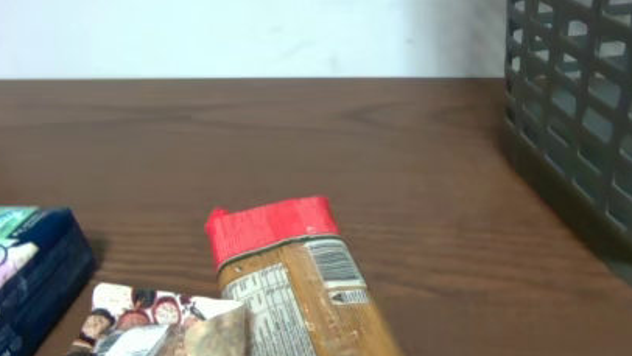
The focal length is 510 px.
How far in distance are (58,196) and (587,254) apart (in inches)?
16.64

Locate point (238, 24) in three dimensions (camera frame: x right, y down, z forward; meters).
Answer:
(-0.088, -0.178, 0.601)

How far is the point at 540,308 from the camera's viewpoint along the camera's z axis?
0.30m

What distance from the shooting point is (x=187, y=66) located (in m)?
0.64

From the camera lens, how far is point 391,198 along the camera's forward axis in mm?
409

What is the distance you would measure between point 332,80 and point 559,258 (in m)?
0.36

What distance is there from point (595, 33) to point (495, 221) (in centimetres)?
15.1

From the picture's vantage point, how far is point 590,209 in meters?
0.32

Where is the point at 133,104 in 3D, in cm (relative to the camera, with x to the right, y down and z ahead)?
(-20.6, -8.2, 58.9)

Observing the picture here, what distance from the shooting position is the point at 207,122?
1.774 feet

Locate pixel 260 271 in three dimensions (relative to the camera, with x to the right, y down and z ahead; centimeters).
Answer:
(-3.3, 5.6, 30.4)

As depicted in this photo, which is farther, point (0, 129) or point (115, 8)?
point (115, 8)

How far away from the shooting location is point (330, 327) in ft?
0.86

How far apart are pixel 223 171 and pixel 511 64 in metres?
0.26

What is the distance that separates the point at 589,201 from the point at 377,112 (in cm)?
25.9

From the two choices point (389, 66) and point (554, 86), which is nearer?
point (554, 86)

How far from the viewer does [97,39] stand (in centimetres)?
63.4

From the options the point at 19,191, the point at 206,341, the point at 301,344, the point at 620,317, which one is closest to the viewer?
the point at 206,341

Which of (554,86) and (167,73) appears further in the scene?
(167,73)

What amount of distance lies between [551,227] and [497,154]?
0.11 m

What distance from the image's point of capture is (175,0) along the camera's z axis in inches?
23.44

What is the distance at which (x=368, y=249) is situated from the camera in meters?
0.36

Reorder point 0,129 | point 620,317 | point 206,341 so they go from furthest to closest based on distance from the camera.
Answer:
point 0,129, point 620,317, point 206,341
